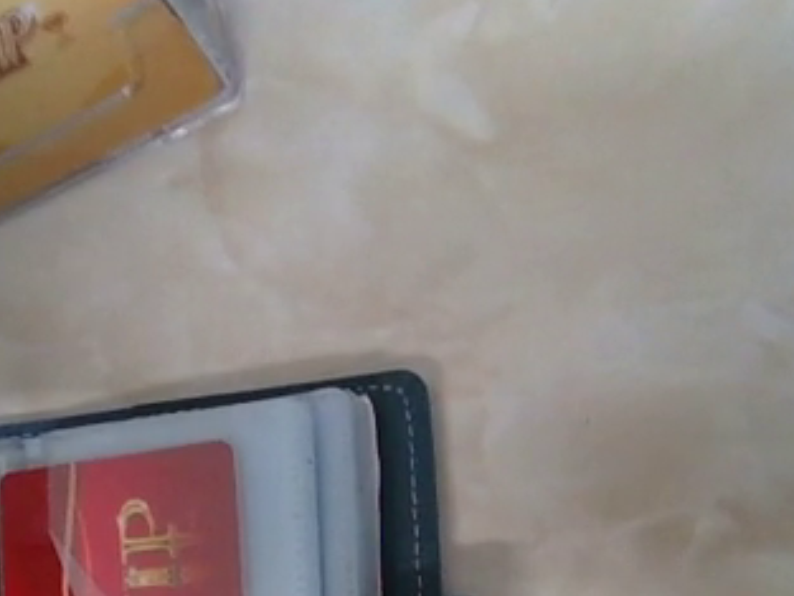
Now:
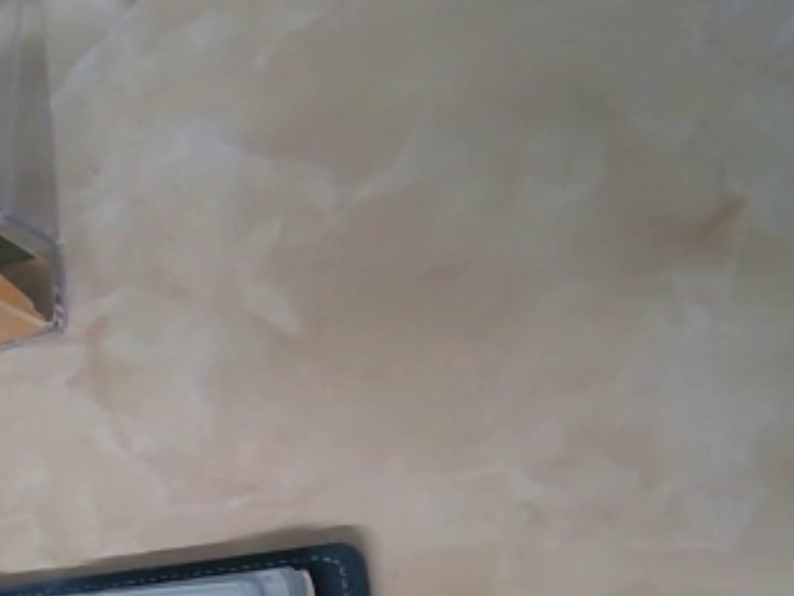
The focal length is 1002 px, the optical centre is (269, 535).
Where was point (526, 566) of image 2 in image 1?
[758, 415]
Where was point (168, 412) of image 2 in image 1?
[302, 222]
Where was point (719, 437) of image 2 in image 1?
out of view
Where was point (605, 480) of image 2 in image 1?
out of view
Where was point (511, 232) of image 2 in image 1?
[773, 32]
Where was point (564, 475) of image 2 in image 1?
out of view
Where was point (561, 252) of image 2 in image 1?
out of view
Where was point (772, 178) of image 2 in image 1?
out of view
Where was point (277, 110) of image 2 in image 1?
out of view
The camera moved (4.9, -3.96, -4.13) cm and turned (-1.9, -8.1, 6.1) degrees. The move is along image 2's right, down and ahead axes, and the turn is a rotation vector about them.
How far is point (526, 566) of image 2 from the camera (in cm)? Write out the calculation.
Match in image 1: (758, 415)
Lens distortion: small
Corrected for the turn = (758, 415) rotated by (1.9, 8.1, -6.1) degrees = (932, 305)
Parallax in x = 932 − 526 = 406 px
Pixels from centre = 932 − 269 = 663 px
Depth = (focal length × move right − pixels from centre × move ahead) ÷ parallax = (1002 × 4.9 − 663 × (-4.13)) ÷ 406 = (4909.8 − (-2738.19)) ÷ 406 = 7647.99 ÷ 406 = 18.8 cm
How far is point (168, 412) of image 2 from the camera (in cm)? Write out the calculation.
Match in image 1: (302, 222)
Lens distortion: small
Corrected for the turn = (302, 222) rotated by (1.9, 8.1, -6.1) degrees = (410, 172)
Parallax in x = 410 − 168 = 242 px
Pixels from centre = 410 − 269 = 141 px
Depth = (focal length × move right − pixels from centre × move ahead) ÷ parallax = (1002 × 4.9 − 141 × (-4.13)) ÷ 242 = (4909.8 − (-582.33)) ÷ 242 = 5492.13 ÷ 242 = 22.7 cm
